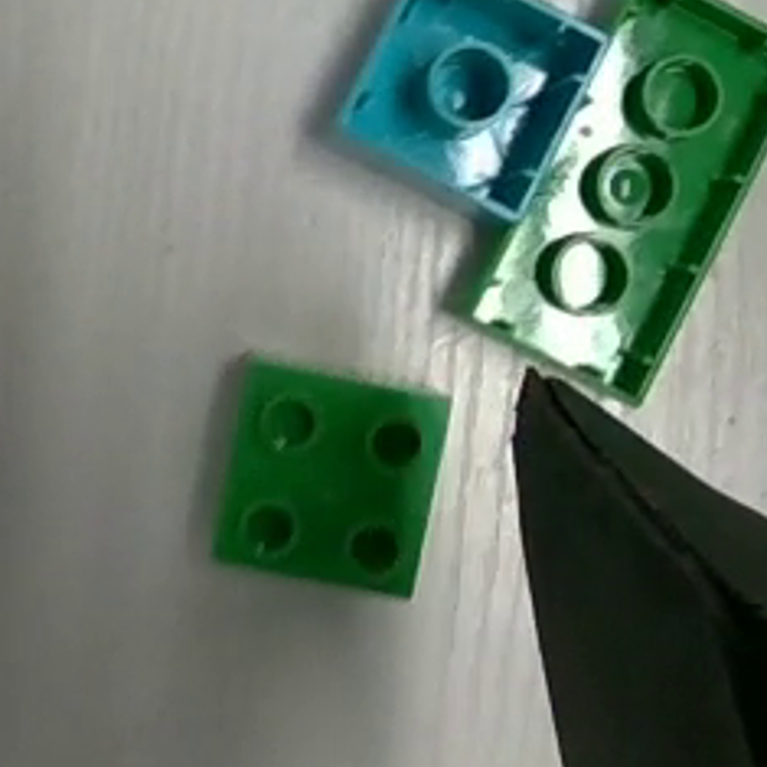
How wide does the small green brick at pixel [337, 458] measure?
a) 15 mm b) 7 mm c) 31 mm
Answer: c
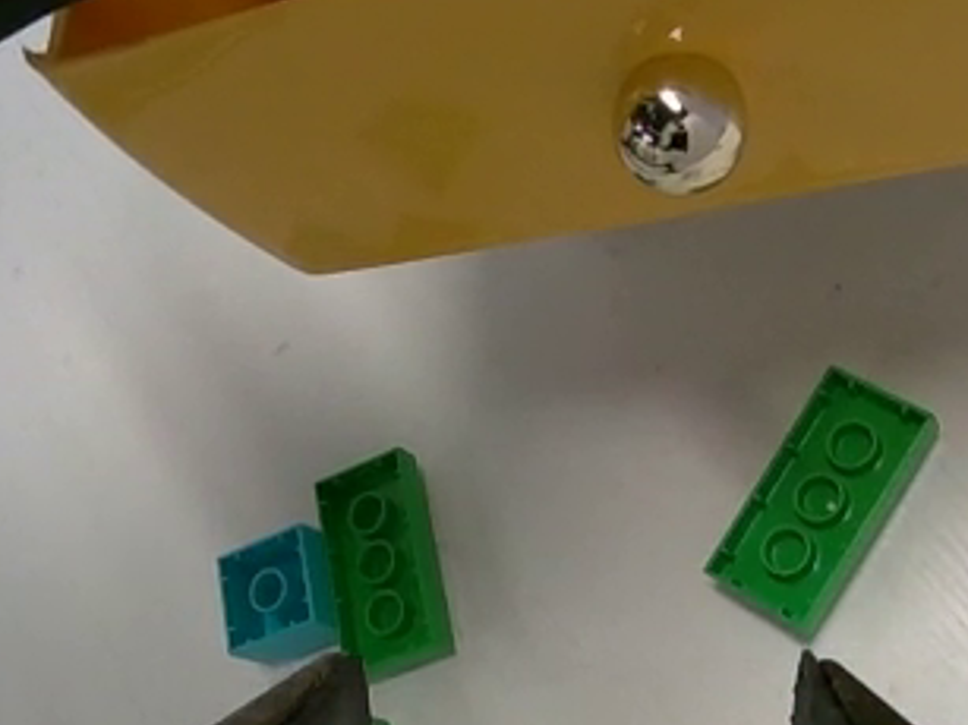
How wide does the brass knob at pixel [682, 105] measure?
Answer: 20 mm
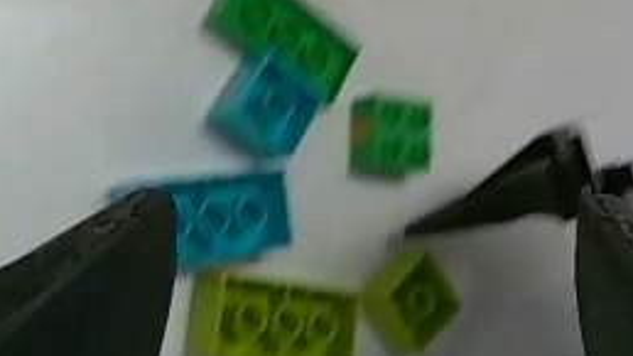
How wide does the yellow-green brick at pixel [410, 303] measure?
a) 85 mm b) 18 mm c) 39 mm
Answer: c
